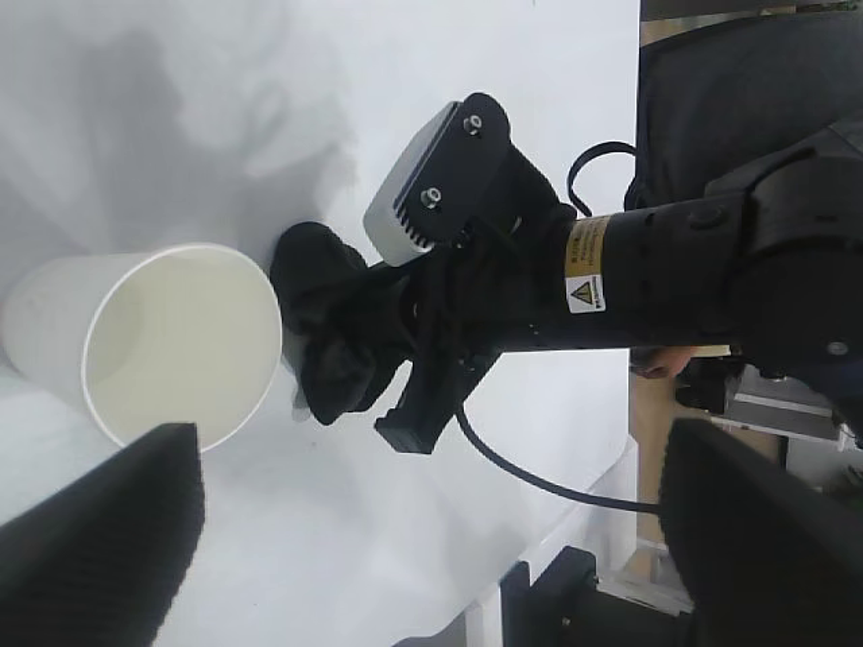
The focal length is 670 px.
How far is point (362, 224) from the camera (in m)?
0.39
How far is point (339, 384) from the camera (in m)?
0.34
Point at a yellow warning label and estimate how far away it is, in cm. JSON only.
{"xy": [588, 229], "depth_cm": 26.3}
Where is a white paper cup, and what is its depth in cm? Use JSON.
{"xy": [149, 340], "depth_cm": 27.9}
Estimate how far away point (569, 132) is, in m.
0.60
